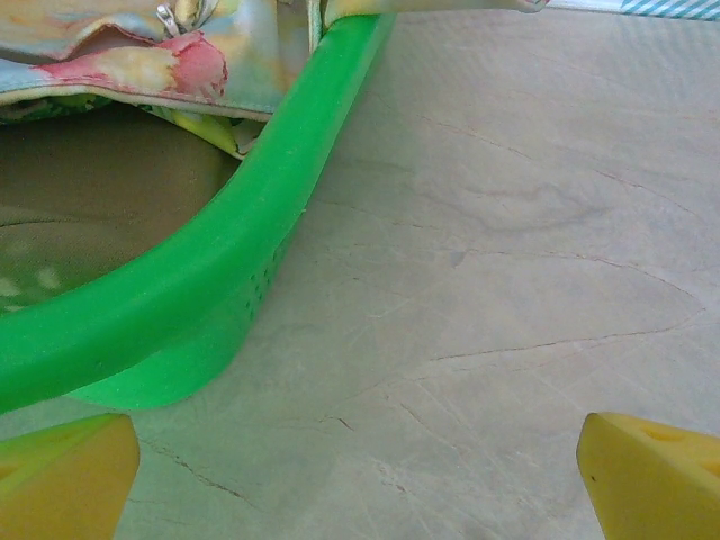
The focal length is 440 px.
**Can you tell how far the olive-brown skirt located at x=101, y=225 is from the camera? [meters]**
0.121 meters

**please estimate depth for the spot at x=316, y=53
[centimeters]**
11.6 centimeters

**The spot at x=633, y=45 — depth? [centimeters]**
32.1 centimeters

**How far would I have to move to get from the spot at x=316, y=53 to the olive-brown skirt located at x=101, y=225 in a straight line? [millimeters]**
75 millimeters

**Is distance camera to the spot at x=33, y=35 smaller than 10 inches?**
yep

